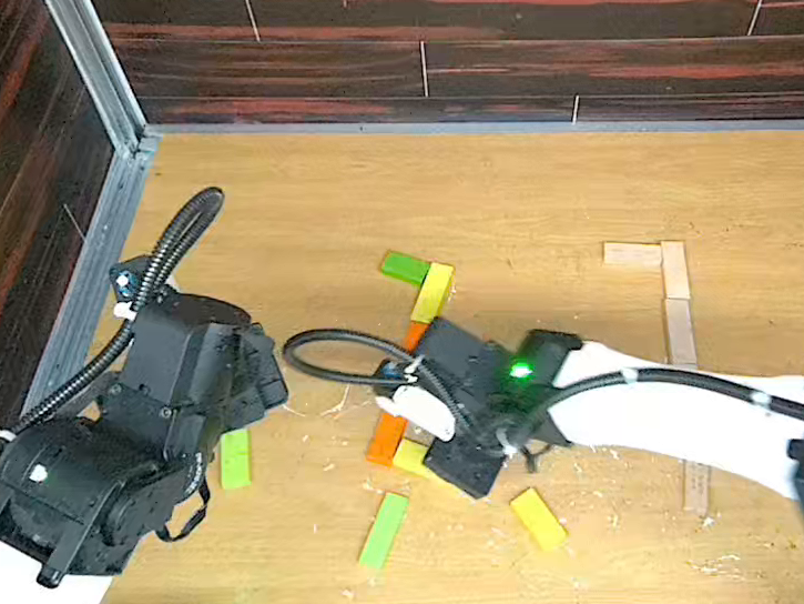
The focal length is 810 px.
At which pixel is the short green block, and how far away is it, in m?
(399, 265), 1.068 m
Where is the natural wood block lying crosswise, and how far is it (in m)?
(616, 254), 1.063 m
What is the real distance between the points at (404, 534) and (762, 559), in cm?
37.4
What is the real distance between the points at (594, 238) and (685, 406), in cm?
56.3
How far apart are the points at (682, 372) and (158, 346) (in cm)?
33.3
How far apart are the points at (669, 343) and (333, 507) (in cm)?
43.2
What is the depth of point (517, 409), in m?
0.590
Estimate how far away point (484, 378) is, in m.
0.657
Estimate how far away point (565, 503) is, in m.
0.873
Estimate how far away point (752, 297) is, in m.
1.031
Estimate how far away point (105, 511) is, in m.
0.425
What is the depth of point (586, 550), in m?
0.842
